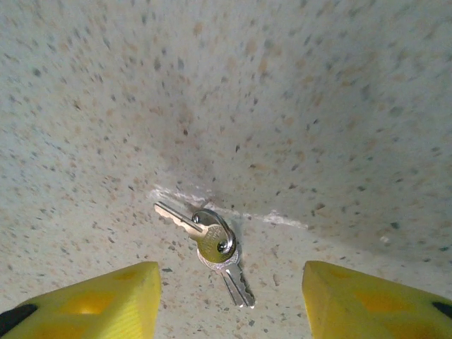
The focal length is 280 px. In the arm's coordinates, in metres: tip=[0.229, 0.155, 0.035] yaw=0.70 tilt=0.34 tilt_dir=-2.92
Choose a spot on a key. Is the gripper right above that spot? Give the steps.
Key: pixel (214, 244)
Going straight down, the gripper lands at: (249, 236)
Gap right in the picture ≈ -0.014 m
Gap up in the picture ≈ -0.003 m
Picture right, in the arm's axes = (cos(yaw), sin(yaw)) = (cos(0.70), sin(0.70)) = (0.765, 0.644)
Picture up, in the arm's axes = (-sin(yaw), cos(yaw)) = (-0.644, 0.765)
Move = gap right · picture right + gap up · picture up = -0.014 · (0.765, 0.644) + (-0.003) · (-0.644, 0.765) = (-0.009, -0.011) m
New position = tip + move = (0.229, 0.155) + (-0.009, -0.011) = (0.220, 0.144) m
Distance to move = √((-0.009)² + (-0.011)²) = 0.014 m
Lined up (within 0.02 m)? 0.014 < 0.02, so yes
